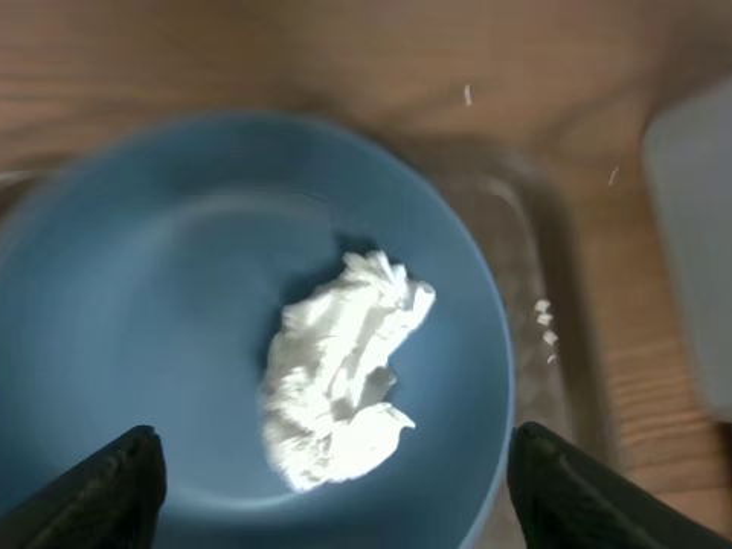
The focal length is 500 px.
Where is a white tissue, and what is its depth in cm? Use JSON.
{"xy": [333, 427], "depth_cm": 19.2}
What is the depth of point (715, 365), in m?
0.256
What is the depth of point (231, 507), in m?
0.211
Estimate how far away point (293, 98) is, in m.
0.253
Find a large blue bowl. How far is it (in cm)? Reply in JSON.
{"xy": [139, 272], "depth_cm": 21.7}
